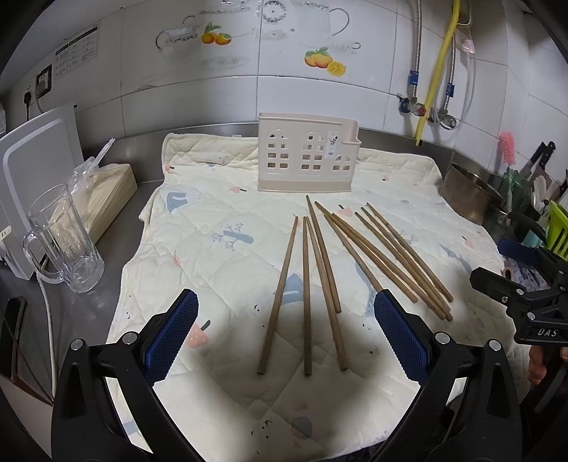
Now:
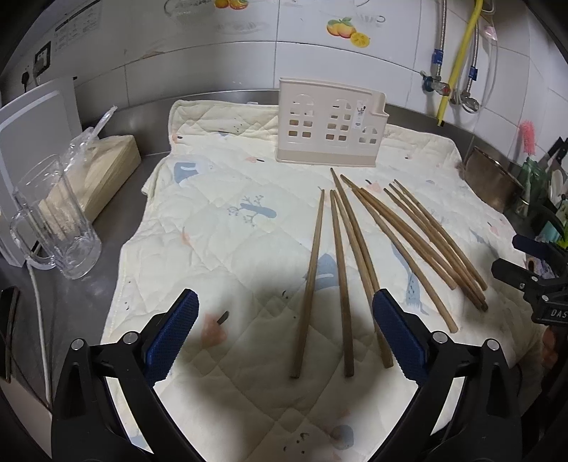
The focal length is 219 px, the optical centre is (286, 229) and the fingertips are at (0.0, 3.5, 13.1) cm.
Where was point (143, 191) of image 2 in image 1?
[140, 217]
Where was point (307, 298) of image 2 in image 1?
[275, 311]
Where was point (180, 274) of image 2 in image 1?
[172, 290]
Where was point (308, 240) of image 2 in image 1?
[279, 262]
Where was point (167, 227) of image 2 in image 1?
[161, 251]
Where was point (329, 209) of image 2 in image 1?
[300, 234]
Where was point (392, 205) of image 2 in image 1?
[362, 227]
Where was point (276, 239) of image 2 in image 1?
[251, 261]
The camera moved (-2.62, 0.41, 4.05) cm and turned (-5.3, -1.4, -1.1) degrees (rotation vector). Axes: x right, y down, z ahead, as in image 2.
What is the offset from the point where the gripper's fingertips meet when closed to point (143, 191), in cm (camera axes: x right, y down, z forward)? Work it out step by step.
Match in image 1: (140, 217)
Lens distortion: too large to triangulate
Estimated depth ≈ 27.0 cm
Right of the camera ≈ -21.0 cm
Down from the camera ≈ -5.7 cm
Offset = (right, down, depth) - fingertips = (-21.0, -5.7, 27.0) - (0.0, 3.5, 13.1) = (-21.0, -9.2, 13.9) cm
Between the fingers? no
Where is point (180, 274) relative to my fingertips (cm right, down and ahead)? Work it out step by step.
Match in image 1: (172, 290)
Lens distortion: too large to triangulate
Estimated depth ≈ 18.8 cm
Right of the camera ≈ -10.0 cm
Down from the camera ≈ 4.2 cm
Offset = (right, down, depth) - fingertips = (-10.0, 4.2, 18.8) - (0.0, 3.5, 13.1) = (-10.0, 0.7, 5.7) cm
Between the fingers? no
